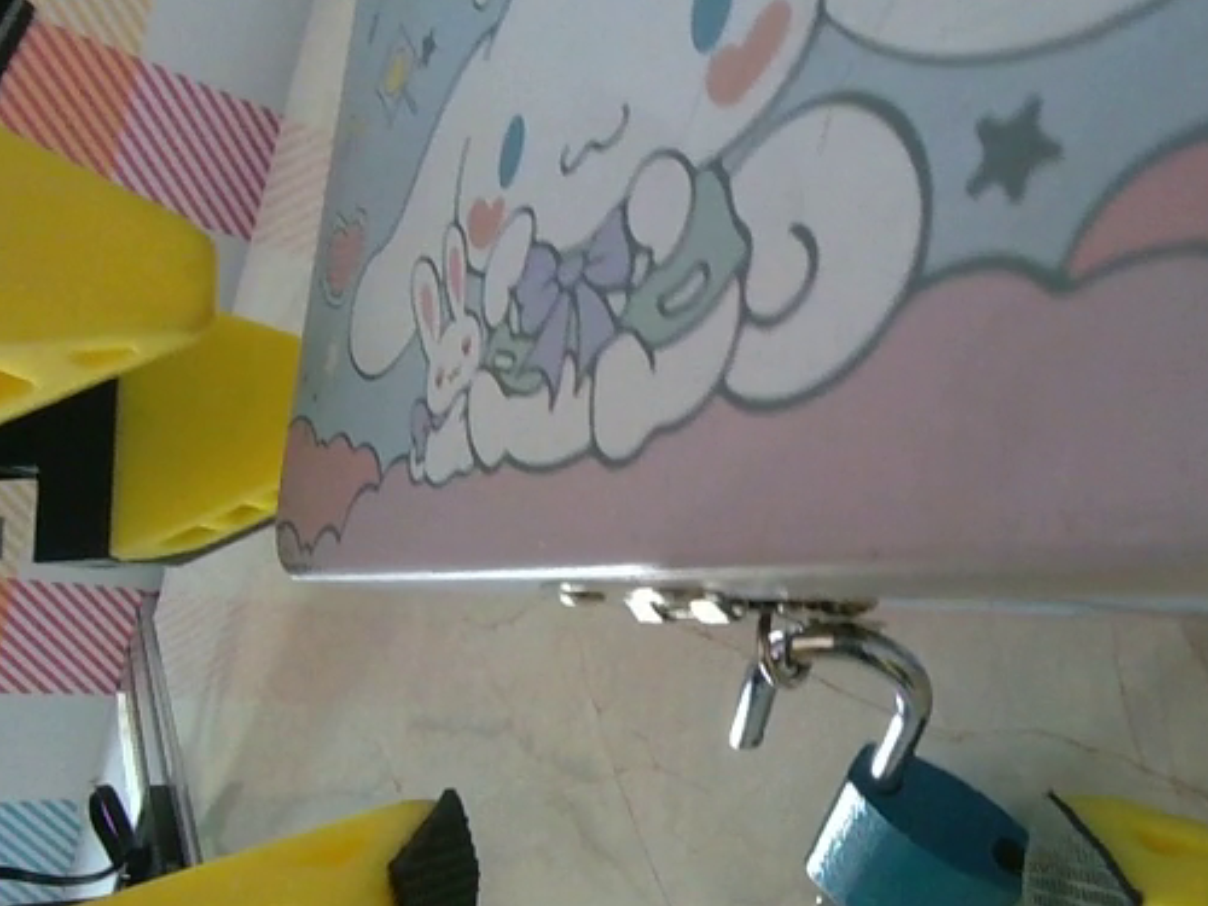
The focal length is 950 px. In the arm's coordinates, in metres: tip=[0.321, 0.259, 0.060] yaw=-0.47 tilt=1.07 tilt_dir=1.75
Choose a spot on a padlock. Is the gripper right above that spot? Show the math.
Padlock: at (919, 868)
Going straight down, the gripper lands at: (954, 835)
Error right in the image ≈ -0.005 m
Error up in the image ≈ -0.004 m
Image right, in the arm's axes = (cos(yaw), sin(yaw)) = (cos(-0.47), sin(-0.47)) = (0.892, -0.453)
Image up, in the arm's axes = (-sin(yaw), cos(yaw)) = (0.453, 0.892)
Move = error right * image right + error up * image up = -0.005 * (0.892, -0.453) + (-0.004) * (0.453, 0.892) = (-0.006, -0.001) m
Goal = tip + move = (0.321, 0.259) + (-0.006, -0.001) = (0.315, 0.258) m
Distance to move = sqrt((-0.006)^2 + (-0.001)^2) = 0.006 m
Lined up (within 0.02 m)? 0.006 < 0.02, so yes
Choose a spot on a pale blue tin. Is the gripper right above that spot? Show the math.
Pale blue tin: at (1057, 269)
Going straight down, the gripper lands at: (954, 835)
Error right in the image ≈ 0.052 m
Error up in the image ≈ 0.030 m
Image right, in the arm's axes = (cos(yaw), sin(yaw)) = (cos(-0.47), sin(-0.47)) = (0.892, -0.453)
Image up, in the arm's axes = (-sin(yaw), cos(yaw)) = (0.453, 0.892)
Move = error right * image right + error up * image up = 0.052 * (0.892, -0.453) + 0.030 * (0.453, 0.892) = (0.060, 0.003) m
Goal = tip + move = (0.321, 0.259) + (0.060, 0.003) = (0.381, 0.262) m
Distance to move = sqrt(0.060^2 + 0.003^2) = 0.060 m
Lined up (within 0.02 m)? 0.060 >= 0.02, so no
